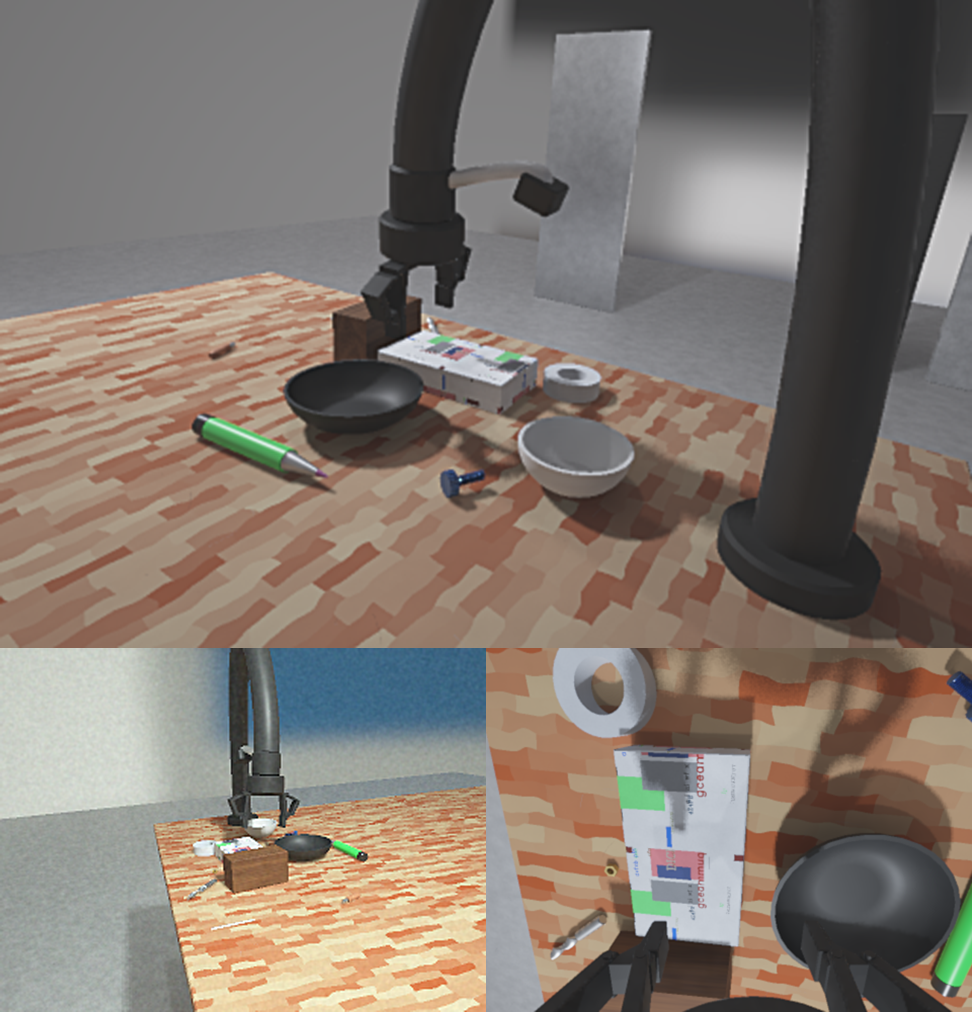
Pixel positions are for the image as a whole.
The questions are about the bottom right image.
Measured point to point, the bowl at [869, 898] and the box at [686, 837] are 5.9 inches apart.
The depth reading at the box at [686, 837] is 7.2 inches.
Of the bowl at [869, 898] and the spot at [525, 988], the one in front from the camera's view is the bowl at [869, 898].
